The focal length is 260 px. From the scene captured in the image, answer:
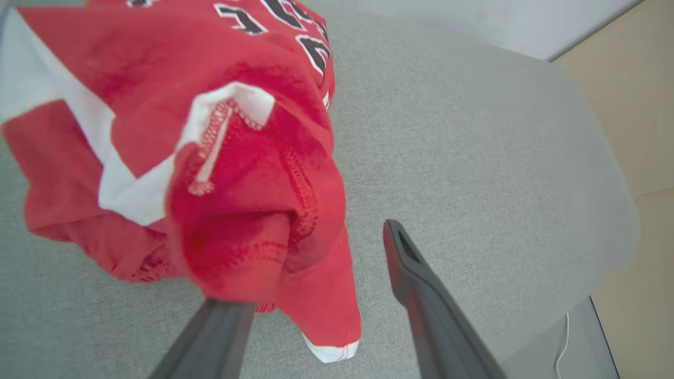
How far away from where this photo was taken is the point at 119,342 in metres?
0.159

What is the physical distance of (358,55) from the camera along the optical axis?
0.267m

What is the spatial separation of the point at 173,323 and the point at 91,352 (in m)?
0.056

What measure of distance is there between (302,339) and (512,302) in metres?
0.197

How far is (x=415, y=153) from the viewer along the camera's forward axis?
24.7 cm

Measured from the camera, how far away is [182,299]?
0.169 meters

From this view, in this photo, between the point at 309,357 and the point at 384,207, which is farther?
the point at 384,207

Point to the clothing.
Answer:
[221, 158]

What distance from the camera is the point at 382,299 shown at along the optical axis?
19.9 cm

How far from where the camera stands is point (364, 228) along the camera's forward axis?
0.690 ft

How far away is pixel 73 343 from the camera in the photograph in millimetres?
159

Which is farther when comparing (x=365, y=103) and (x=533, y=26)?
(x=533, y=26)

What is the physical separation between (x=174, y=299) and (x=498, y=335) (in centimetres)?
26.2

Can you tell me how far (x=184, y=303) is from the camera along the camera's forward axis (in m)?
0.168

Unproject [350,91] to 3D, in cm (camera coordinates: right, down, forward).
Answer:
(1.5, -11.5, 24.7)

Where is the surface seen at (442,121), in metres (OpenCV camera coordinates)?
(0.114, -0.095, 0.270)

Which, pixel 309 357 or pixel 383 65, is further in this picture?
pixel 383 65

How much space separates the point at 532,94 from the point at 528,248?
0.238 meters
